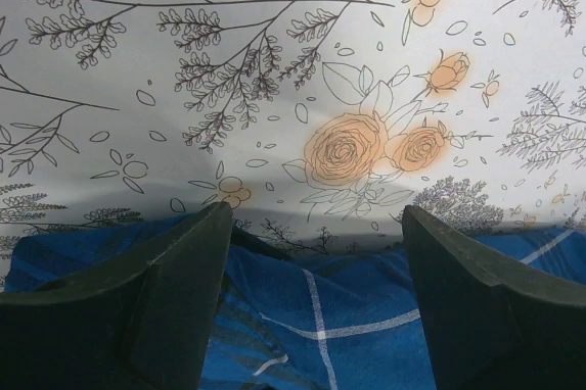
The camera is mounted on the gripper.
In 3D, how far are the fingertips from the plaid cloth seen at (323, 330) (m)?
0.045 meters.
